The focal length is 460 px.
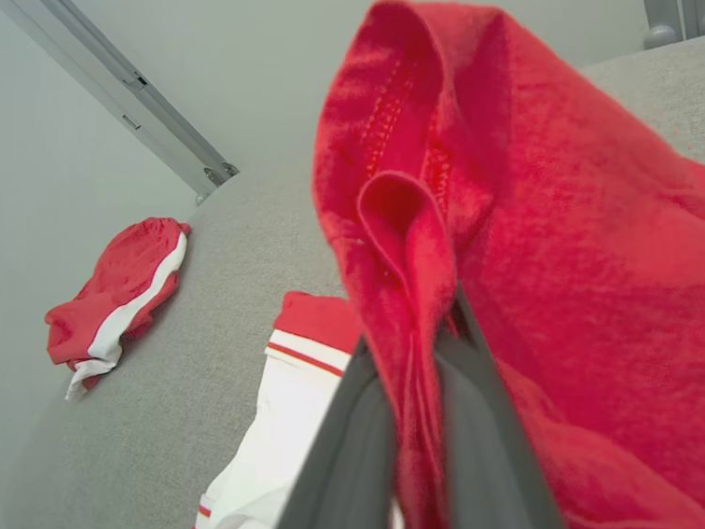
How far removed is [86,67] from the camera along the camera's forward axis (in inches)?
37.28

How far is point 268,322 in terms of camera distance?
0.362 m

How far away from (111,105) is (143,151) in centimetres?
10.4

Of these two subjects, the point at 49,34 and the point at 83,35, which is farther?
the point at 83,35

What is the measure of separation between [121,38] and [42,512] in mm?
906

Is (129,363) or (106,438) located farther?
(129,363)

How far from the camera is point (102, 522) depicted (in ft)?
1.182

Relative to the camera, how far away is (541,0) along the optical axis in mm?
576

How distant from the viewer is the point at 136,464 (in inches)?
14.48

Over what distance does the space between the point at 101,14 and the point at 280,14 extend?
1.397 ft

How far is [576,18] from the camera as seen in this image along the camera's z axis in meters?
0.572

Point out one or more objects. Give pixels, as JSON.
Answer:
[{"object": "raised jersey", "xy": [601, 303]}]

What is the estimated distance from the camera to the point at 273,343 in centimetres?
30.0

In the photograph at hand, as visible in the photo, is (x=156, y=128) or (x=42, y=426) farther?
(x=156, y=128)

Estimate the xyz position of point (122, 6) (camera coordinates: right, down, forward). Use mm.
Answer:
(-442, -500, 906)

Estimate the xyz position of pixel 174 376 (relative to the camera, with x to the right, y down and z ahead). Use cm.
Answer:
(-14.4, 9.2, 40.1)

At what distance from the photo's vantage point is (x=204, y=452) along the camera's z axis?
0.322 meters

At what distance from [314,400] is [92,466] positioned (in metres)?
0.259
